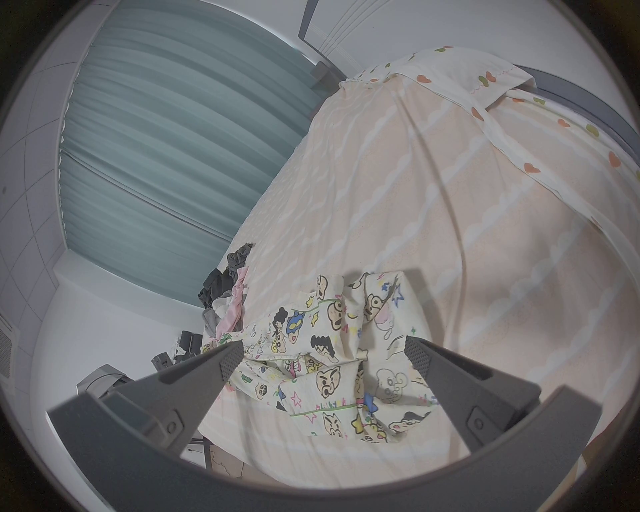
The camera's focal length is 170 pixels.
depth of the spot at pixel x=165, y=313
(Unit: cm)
Roughly 195.8 centimeters.
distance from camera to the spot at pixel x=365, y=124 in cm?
It's 25.1 centimeters away.
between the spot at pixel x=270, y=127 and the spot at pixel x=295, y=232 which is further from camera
The spot at pixel x=270, y=127 is the more distant one.
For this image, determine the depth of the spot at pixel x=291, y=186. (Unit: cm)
Maybe 71.1 centimeters.
